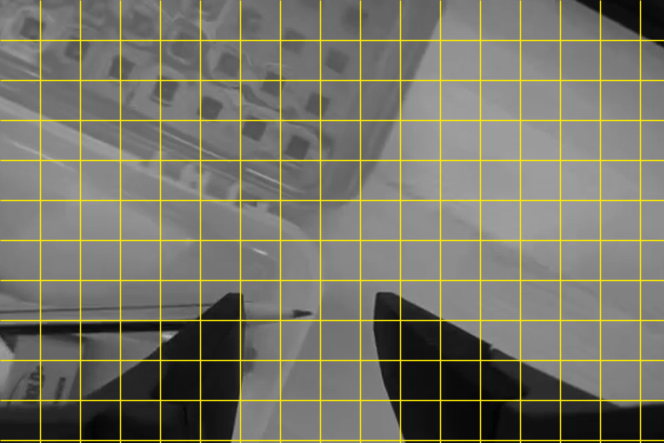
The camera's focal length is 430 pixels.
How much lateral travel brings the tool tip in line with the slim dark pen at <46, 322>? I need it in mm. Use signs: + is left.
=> 78
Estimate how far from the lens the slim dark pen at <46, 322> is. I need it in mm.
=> 129
